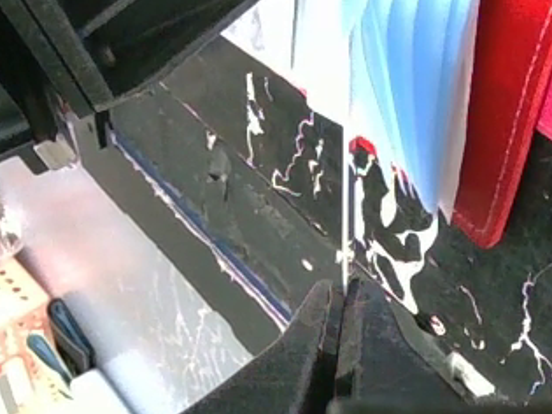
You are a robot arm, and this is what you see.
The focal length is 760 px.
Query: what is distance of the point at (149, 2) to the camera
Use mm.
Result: 186 mm.
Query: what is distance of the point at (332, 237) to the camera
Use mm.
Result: 286 mm.
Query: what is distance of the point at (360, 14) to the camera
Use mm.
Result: 200 mm.
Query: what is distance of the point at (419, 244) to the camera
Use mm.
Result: 240 mm.
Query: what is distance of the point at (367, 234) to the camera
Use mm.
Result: 264 mm.
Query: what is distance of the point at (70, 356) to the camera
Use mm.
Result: 791 mm.
